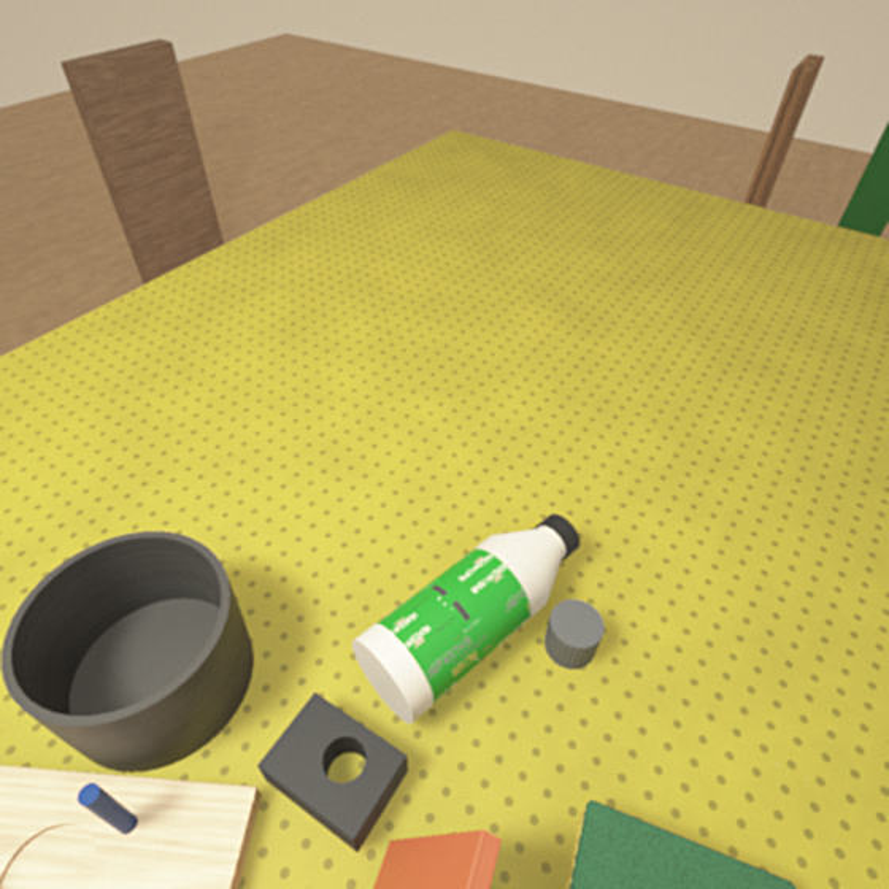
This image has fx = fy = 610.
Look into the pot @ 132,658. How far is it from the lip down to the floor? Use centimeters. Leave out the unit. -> 6.7
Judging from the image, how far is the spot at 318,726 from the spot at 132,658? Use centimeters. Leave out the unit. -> 13.5
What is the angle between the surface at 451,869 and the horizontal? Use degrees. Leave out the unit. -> 63
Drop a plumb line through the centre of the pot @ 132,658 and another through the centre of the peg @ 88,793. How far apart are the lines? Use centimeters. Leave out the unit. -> 8.4
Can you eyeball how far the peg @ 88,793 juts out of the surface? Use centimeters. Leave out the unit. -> 5.1
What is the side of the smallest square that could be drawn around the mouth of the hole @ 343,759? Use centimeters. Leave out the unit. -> 2.3
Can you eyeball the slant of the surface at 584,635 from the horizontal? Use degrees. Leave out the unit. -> 0
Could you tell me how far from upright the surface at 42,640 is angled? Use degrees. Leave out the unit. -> 1
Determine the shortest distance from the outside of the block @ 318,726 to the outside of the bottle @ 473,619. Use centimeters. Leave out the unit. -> 1.7
